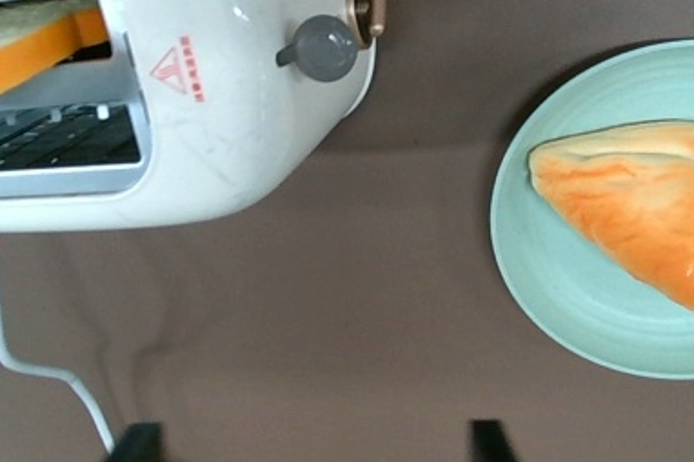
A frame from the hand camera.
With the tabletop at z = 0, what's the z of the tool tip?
~270 mm.
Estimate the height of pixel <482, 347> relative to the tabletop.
~0 mm.
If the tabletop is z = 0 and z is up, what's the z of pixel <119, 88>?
~157 mm.
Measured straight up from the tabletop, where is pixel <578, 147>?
~21 mm.
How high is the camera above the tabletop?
~385 mm.
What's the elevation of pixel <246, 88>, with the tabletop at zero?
~159 mm.
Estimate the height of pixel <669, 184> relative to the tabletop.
~44 mm.
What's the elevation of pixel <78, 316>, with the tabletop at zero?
~0 mm.
